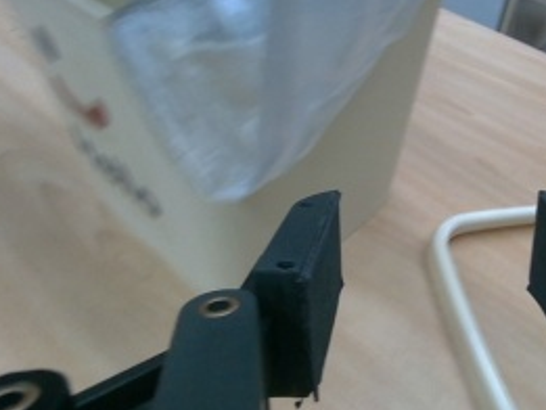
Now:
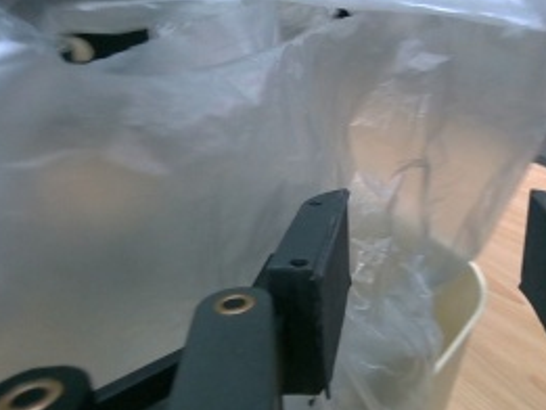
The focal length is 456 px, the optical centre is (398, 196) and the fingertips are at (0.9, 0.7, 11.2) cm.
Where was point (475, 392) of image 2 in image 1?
[426, 163]
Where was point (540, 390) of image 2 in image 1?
[484, 167]
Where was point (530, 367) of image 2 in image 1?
[476, 151]
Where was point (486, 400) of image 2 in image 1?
[435, 168]
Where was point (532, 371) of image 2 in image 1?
[478, 155]
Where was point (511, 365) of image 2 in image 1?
[459, 151]
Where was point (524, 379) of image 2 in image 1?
[469, 159]
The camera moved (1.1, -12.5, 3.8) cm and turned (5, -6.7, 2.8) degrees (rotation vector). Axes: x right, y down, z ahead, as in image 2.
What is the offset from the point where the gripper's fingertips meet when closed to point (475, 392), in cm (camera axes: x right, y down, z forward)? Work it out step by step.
Match in image 1: (426, 163)
Lens distortion: small
With the camera's turn undone = (426, 163) rotated by (-5, 6.7, -2.8) degrees = (479, 200)
Disparity in y = 200 - 392 = -192 px
Pixels from centre = 200 - 196 = 4 px
Depth = (focal length * move down - pixels from centre * move ahead) / disparity = (456 * (-12.5) - 4 * 3.8) / (-192) = (-5700 - 15.2) / (-192) = -5715.2 / (-192) = 29.8 cm
Right of the camera = (x - centre x) * depth / focal length = (475 - 398) * 29.8 / 456 = 5.0 cm
Down from the camera = (y - centre y) * depth / focal length = (392 - 196) * 29.8 / 456 = 12.8 cm
From the fingertips = (right, down, depth) - fingertips = (5.0, 12.8, 29.8) - (0.9, 0.7, 11.2) = (4.1, 12.1, 18.6) cm
Is that point where the fingertips would close? no
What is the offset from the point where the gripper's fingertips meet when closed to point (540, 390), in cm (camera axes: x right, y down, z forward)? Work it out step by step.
Match in image 1: (484, 167)
Lens distortion: small
With the camera's turn undone = (484, 167) rotated by (-5, 6.7, -2.8) degrees = (540, 201)
Disparity in y = 201 - 390 = -189 px
Pixels from centre = 201 - 196 = 5 px
Depth = (focal length * move down - pixels from centre * move ahead) / disparity = (456 * (-12.5) - 5 * 3.8) / (-189) = (-5700 - 19) / (-189) = -5719 / (-189) = 30.3 cm
Right of the camera = (x - centre x) * depth / focal length = (540 - 398) * 30.3 / 456 = 9.4 cm
Down from the camera = (y - centre y) * depth / focal length = (390 - 196) * 30.3 / 456 = 12.9 cm
From the fingertips = (right, down, depth) - fingertips = (9.4, 12.9, 30.3) - (0.9, 0.7, 11.2) = (8.5, 12.2, 19.1) cm
Is that point where the fingertips would close? no
